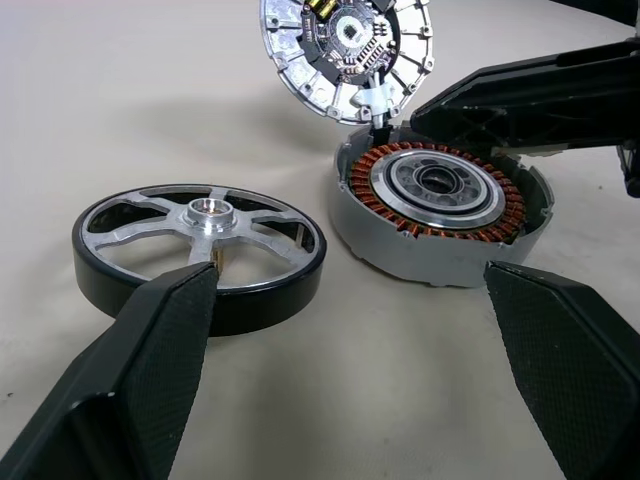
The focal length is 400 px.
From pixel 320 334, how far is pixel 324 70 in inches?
4.86

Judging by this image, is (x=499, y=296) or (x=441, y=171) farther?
(x=441, y=171)

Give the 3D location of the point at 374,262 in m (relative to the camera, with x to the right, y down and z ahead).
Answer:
(0.022, 0.008, 0.161)

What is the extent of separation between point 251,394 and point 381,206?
0.086m

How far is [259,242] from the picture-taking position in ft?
0.443

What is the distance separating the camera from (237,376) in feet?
0.398

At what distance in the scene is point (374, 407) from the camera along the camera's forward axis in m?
0.119

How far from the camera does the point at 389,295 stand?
0.155 metres

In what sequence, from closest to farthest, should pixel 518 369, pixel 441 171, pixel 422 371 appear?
pixel 518 369, pixel 422 371, pixel 441 171

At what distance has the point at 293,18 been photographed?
0.177 meters

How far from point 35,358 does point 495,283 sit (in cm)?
13.8

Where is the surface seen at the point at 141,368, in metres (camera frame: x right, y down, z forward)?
(-0.027, 0.020, 0.060)

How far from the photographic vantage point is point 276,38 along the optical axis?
0.174 metres

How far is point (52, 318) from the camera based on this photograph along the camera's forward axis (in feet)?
0.438

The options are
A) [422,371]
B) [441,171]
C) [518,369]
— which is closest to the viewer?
[518,369]

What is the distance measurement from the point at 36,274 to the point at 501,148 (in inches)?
7.01

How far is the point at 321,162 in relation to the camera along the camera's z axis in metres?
0.222

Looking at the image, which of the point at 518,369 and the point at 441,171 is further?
the point at 441,171

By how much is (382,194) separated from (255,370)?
3.41 inches

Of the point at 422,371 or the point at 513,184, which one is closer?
the point at 422,371

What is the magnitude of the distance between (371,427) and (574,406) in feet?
0.199

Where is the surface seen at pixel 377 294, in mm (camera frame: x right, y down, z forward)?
(23, 21, 155)

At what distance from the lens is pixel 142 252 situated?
160 mm
